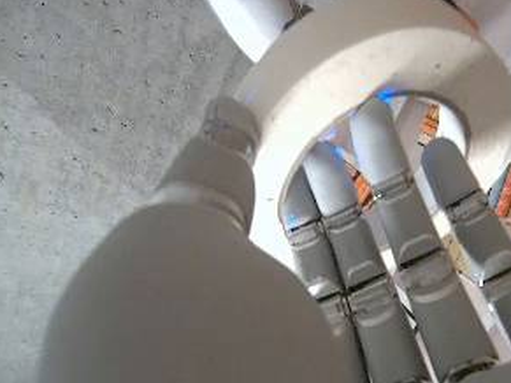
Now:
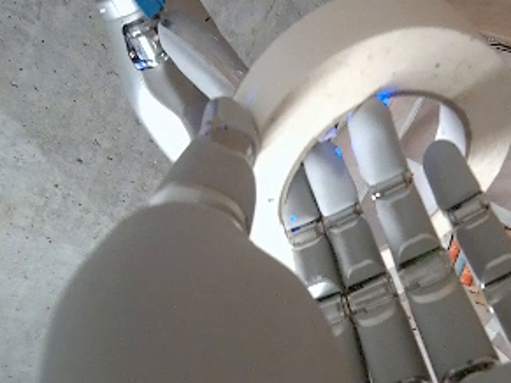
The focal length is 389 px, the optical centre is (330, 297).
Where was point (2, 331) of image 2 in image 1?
[42, 308]
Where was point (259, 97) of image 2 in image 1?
moved
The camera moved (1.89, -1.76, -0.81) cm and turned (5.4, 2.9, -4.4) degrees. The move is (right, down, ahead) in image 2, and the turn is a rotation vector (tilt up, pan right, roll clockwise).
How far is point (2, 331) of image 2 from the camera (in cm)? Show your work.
Same point in image 1: (42, 308)
Lens distortion: small
Without the rotation = (42, 308) rotated by (-5.4, -2.9, 4.4) degrees = (7, 322)
Shift in y = 322 − 331 = -9 px, too small to triangulate
Depth by eye ≈ 93.1 cm
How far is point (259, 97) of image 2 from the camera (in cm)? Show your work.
Same point in image 1: it moved, so can't triangulate
Depth by eye ≈ 11.7 cm
